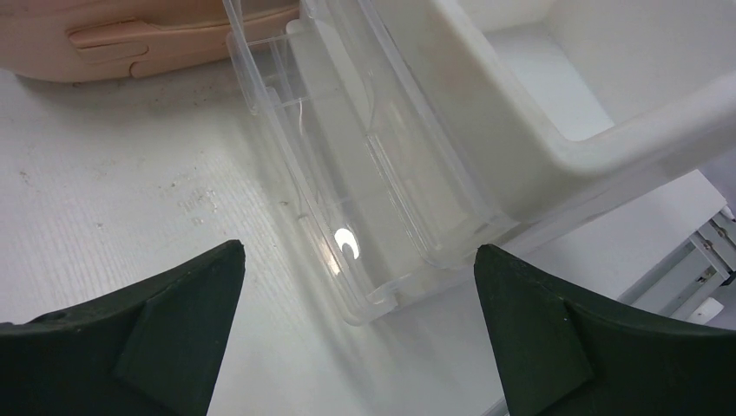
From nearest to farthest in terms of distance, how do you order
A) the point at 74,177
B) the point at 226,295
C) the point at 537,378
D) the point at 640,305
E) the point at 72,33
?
the point at 537,378, the point at 226,295, the point at 72,33, the point at 74,177, the point at 640,305

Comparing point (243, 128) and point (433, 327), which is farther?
point (243, 128)

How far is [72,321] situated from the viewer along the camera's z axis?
0.073 metres

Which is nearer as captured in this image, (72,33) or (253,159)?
(72,33)

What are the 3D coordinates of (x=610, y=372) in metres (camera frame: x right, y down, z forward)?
(0.045, 0.030, 0.068)

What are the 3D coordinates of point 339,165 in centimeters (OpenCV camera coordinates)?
(-2.1, -3.4, 30.6)

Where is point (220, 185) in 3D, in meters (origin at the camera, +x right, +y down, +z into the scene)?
(-0.119, -0.018, 0.308)

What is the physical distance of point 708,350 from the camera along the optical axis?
0.162 ft

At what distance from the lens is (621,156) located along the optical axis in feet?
0.354

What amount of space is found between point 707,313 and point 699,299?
1.4 centimetres

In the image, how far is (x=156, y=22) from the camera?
263mm

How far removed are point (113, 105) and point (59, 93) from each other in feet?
0.146

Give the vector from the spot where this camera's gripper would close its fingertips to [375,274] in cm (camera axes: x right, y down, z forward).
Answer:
(1.1, 3.3, 13.9)

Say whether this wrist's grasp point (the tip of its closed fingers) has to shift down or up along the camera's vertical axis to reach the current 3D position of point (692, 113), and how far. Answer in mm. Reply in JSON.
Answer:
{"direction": "up", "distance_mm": 47}

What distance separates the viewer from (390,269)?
287 millimetres

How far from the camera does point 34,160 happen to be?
11.53 inches

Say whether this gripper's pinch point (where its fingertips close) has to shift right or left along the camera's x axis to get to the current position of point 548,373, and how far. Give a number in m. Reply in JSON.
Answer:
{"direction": "right", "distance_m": 0.048}

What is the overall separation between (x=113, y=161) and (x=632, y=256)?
1.533ft

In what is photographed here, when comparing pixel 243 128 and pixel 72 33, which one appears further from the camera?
pixel 243 128

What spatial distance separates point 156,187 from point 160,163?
0.073ft

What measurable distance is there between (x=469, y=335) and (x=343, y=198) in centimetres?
14.7

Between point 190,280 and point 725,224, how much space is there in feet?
1.693

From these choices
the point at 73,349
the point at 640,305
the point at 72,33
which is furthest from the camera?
the point at 640,305

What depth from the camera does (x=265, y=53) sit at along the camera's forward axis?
1.090ft

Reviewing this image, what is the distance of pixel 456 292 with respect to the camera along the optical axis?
12.04 inches

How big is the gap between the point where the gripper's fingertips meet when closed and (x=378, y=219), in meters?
0.136

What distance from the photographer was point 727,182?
0.404 meters
